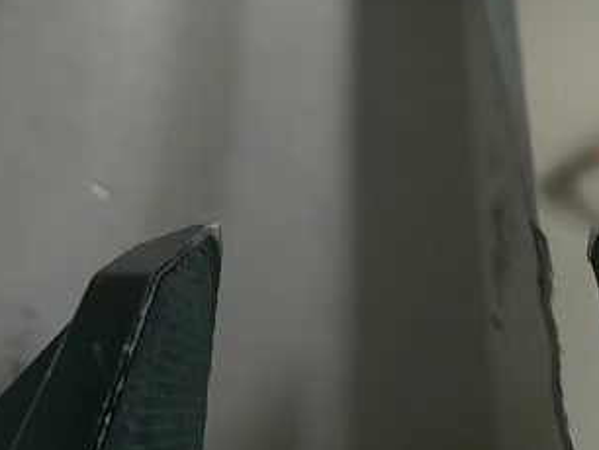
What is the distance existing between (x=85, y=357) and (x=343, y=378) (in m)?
0.087

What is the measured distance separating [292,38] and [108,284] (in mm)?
117

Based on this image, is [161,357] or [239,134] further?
[239,134]

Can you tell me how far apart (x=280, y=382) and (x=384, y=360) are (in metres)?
0.021

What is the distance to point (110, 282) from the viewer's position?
8.0 centimetres

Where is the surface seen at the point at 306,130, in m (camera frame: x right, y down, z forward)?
(0.002, -0.021, 0.173)

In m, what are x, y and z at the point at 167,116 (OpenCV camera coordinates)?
(-0.029, -0.025, 0.174)

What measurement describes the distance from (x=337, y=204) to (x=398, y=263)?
0.059ft

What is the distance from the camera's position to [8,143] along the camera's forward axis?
0.148 m

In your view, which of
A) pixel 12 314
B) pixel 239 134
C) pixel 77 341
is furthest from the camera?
pixel 239 134

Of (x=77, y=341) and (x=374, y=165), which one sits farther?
(x=374, y=165)

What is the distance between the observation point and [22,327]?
5.41 inches

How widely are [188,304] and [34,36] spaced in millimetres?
92

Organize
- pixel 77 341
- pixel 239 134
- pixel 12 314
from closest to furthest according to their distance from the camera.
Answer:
pixel 77 341 < pixel 12 314 < pixel 239 134

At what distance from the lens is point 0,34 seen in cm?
15.1

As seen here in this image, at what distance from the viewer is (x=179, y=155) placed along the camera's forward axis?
17.0 centimetres

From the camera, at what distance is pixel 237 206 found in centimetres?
16.6

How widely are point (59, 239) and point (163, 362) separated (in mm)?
80

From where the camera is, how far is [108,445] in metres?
0.065

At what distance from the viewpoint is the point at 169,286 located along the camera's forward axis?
0.082m

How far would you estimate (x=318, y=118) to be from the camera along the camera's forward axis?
17.5cm

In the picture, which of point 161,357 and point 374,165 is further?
point 374,165

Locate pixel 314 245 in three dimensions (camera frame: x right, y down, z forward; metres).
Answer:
(0.003, 0.004, 0.163)
